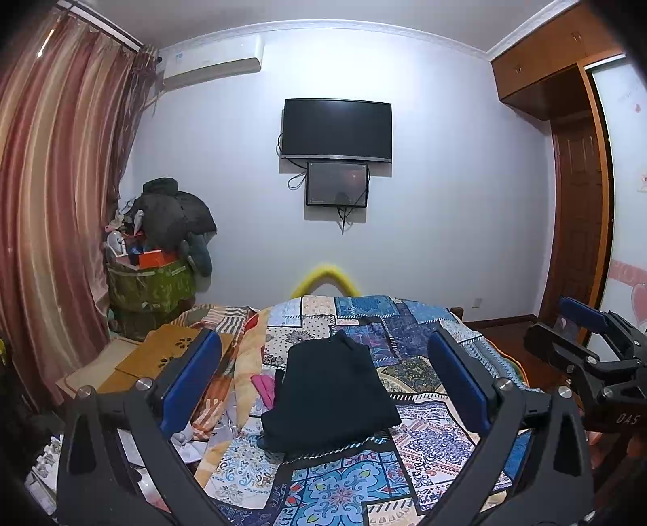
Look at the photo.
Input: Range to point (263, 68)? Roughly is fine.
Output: 1.4 meters
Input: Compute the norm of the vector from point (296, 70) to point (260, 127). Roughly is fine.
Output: 0.5 meters
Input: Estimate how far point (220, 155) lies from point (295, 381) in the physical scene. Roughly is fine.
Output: 1.6 meters
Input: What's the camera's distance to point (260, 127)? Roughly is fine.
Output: 1.5 meters
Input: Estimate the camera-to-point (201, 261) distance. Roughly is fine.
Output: 1.6 meters
